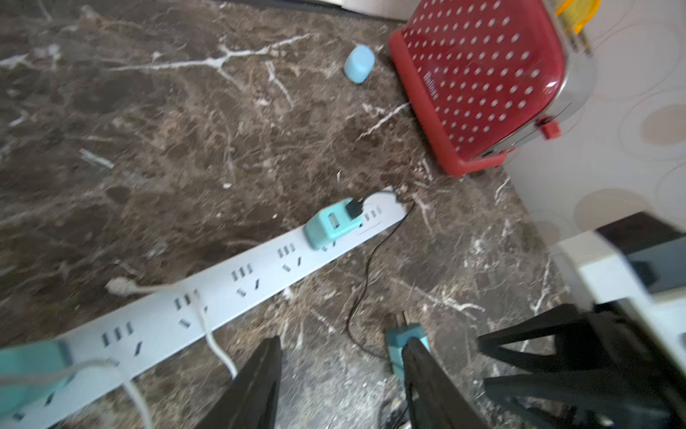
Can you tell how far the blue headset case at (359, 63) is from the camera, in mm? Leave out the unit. 369
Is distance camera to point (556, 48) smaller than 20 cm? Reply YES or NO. NO
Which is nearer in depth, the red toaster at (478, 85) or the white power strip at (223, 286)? white power strip
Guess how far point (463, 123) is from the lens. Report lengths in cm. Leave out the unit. 36.0
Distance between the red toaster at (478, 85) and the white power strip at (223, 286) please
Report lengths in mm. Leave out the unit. 389
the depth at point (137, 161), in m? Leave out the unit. 0.222
